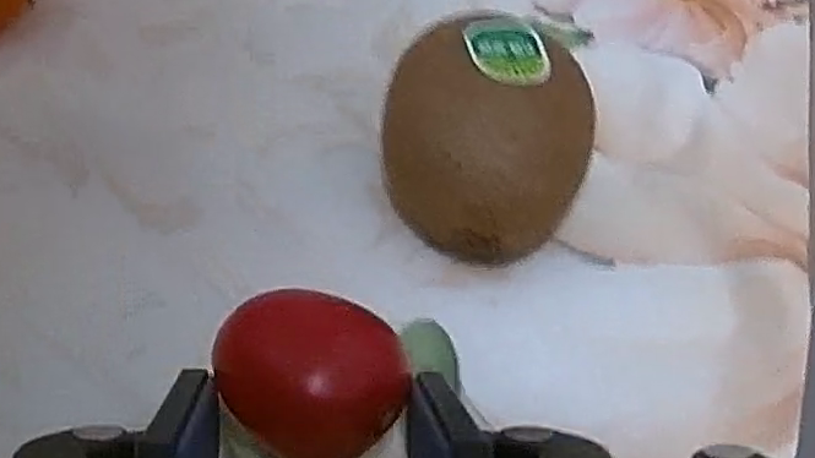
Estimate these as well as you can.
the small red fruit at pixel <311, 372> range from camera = 137 mm
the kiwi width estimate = 47 mm
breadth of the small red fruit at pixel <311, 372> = 31 mm
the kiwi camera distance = 187 mm
